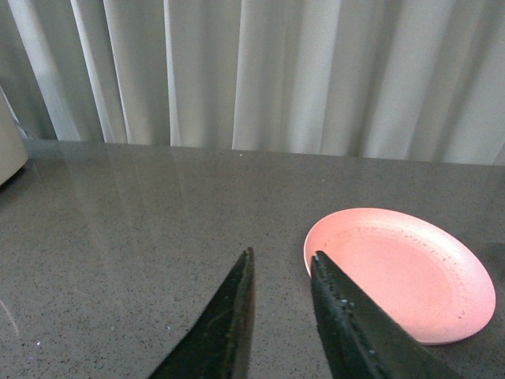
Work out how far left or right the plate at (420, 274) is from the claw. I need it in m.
0.213 meters to the right

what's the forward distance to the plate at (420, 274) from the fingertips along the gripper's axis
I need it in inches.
8.9 inches

